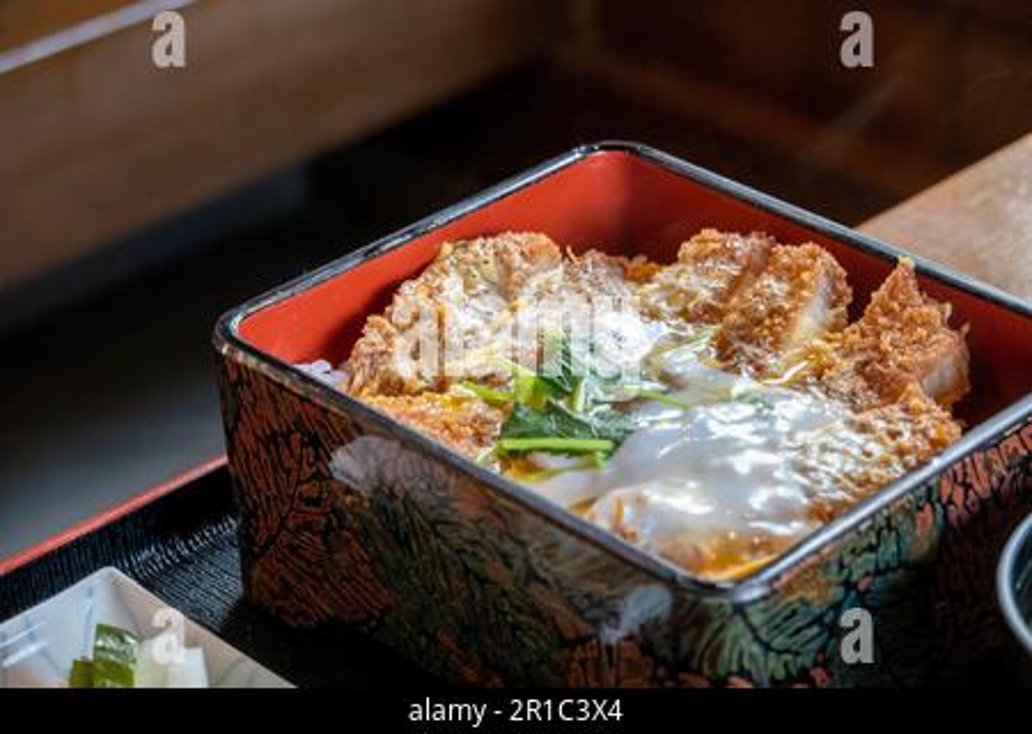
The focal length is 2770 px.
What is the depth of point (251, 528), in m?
0.60
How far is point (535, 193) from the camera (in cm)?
64.9
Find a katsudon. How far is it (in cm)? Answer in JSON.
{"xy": [670, 386], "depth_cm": 59.6}
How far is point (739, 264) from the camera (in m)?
0.63
